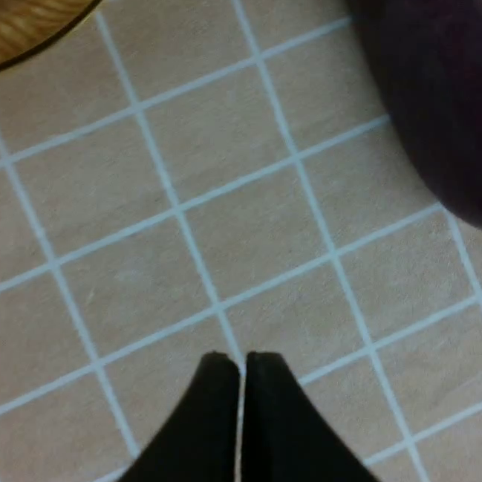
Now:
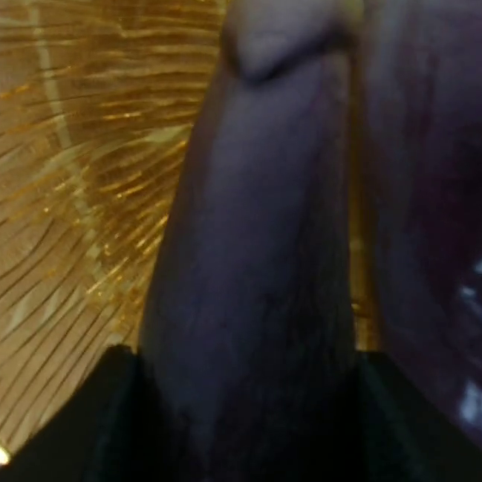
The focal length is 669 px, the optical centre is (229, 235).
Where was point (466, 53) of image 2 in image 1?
out of view
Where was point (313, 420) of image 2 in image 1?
moved
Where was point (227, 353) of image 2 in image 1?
moved
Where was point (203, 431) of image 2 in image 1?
moved
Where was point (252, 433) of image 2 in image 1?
moved
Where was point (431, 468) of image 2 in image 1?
on the gripper
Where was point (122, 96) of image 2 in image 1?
out of view
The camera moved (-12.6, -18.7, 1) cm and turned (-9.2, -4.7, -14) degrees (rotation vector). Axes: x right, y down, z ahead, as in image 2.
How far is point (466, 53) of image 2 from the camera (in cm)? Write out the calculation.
Match in image 1: out of view, so can't triangulate
Depth ≈ 14.5 cm
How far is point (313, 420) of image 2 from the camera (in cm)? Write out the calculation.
Match in image 1: it moved, so can't triangulate
Depth ≈ 9.6 cm
